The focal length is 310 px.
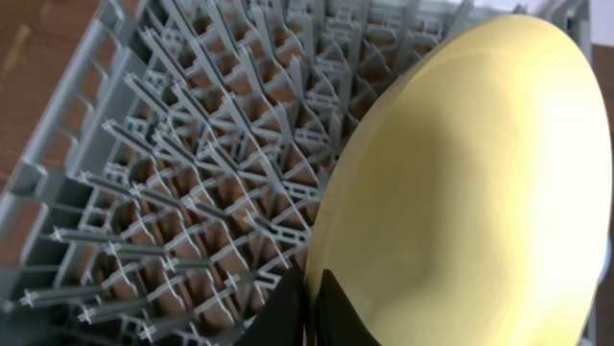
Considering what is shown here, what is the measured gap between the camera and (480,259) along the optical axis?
161mm

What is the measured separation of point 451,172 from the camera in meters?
0.149

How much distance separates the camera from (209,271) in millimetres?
324

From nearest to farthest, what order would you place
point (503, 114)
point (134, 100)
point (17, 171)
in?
1. point (503, 114)
2. point (17, 171)
3. point (134, 100)

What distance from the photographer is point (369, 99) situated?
0.374m

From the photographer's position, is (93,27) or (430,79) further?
(93,27)

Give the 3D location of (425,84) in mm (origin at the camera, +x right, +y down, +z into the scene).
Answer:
(48, -37, 128)

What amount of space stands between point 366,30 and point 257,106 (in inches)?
6.84

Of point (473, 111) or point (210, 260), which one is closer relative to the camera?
point (473, 111)

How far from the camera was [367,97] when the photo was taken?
375 millimetres

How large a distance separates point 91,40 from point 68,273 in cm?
24.5

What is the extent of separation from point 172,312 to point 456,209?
0.981 feet

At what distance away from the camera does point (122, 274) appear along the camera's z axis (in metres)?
0.319

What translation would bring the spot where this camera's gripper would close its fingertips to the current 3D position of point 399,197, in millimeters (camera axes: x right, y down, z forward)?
(40, -23, 39)

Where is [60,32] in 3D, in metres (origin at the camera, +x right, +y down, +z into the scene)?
(-0.354, -0.200, 0.439)

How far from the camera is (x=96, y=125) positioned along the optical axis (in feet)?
1.106

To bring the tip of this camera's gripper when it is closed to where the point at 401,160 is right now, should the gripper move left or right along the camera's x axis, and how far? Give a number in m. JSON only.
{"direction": "right", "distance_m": 0.040}

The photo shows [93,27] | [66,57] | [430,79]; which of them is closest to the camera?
[430,79]

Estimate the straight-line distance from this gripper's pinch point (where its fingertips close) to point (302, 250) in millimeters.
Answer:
237

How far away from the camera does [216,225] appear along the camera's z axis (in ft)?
1.117

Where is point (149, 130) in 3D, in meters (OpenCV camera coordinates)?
(-0.193, -0.052, 0.374)

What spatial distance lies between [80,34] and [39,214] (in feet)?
0.923

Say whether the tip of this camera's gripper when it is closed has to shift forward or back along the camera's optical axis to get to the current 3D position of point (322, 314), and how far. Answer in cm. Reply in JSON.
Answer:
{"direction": "back", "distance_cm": 2.7}

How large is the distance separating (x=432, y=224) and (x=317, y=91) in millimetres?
269

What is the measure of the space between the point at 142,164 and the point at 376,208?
33.2 cm

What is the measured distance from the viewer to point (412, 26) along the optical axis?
0.397m
